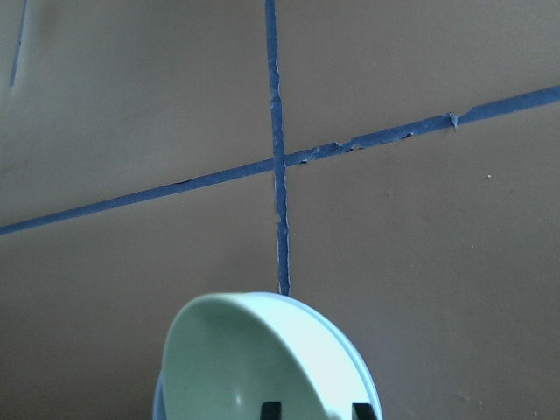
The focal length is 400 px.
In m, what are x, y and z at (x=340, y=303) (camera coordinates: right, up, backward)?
(0.040, -0.063, -0.272)

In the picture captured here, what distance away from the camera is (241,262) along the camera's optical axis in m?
0.315

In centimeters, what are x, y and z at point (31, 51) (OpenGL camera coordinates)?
(-33.6, 21.3, -54.4)

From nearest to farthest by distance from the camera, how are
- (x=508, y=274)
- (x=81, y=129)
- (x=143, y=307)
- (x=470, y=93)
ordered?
(x=508, y=274), (x=470, y=93), (x=143, y=307), (x=81, y=129)

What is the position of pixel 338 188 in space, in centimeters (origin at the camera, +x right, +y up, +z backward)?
(4.1, 1.5, -29.1)

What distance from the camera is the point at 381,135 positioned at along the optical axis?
28.5 centimetres

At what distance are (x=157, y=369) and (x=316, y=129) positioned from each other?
0.757 feet

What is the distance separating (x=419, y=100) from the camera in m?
0.278

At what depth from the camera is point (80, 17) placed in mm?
506

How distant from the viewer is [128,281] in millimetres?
366

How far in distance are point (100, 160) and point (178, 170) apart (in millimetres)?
112

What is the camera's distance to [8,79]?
21.95 inches

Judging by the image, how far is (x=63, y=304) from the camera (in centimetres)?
39.9

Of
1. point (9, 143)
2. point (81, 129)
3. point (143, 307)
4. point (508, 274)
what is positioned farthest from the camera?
point (9, 143)

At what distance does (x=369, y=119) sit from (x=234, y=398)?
20.7 cm

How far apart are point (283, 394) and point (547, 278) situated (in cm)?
16.3

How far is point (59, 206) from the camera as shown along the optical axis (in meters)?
0.438

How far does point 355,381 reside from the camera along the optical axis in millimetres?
217

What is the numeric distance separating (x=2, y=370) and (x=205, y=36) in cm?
40.2

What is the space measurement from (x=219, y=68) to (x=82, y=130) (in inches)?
7.30

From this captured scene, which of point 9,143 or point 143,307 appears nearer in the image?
point 143,307

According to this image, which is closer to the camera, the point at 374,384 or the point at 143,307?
the point at 374,384

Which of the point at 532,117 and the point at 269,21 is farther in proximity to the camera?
the point at 269,21
